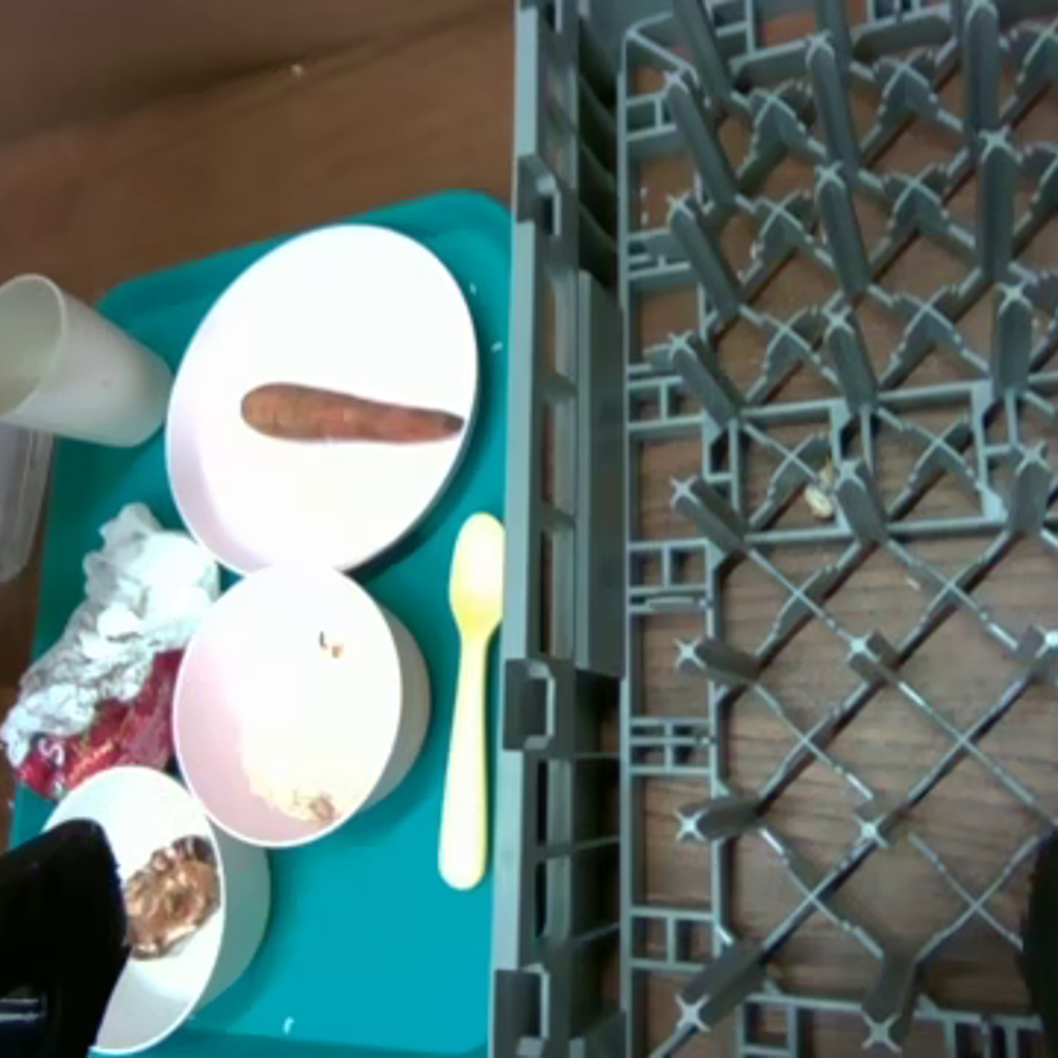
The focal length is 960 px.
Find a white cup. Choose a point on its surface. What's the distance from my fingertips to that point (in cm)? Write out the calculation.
Where the fingertips would meet: at (568, 875), depth ≈ 9.5 cm
White cup: at (60, 377), depth ≈ 47.0 cm
Forward = object depth - fingertip depth = 47.0 - 9.5 = 37.5 cm
Right of the fingertips ≈ -25.2 cm
Down from the fingertips ≈ -10.8 cm
Distance = sqrt(forward^2 + right^2 + down^2) = sqrt(37.5^2 + (-25.2)^2 + (-10.8)^2) = 46.5 cm
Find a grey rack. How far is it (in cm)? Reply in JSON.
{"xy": [1012, 548], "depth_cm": 34.8}
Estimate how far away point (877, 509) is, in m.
0.35
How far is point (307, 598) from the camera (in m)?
0.44
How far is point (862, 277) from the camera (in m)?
0.38
